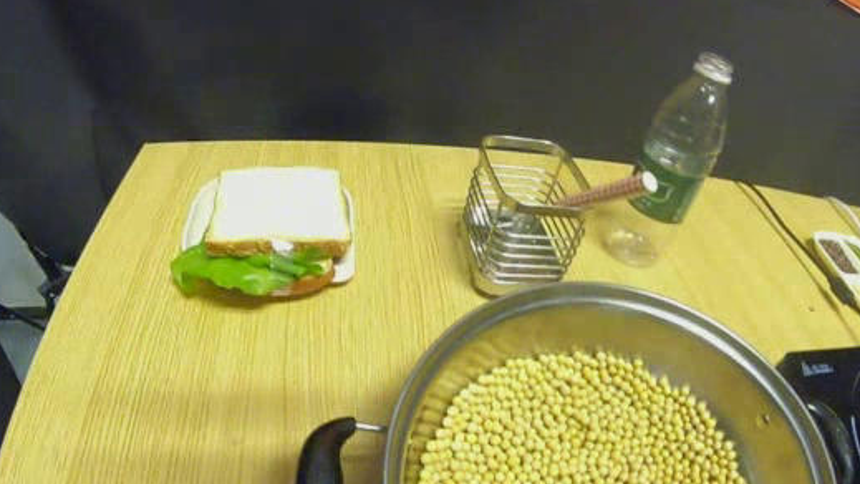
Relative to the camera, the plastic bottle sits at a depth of 330 mm.
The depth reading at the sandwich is 351 mm.
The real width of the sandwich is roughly 103 mm.
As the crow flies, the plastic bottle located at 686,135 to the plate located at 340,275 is 297 mm.
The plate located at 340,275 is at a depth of 383 mm.
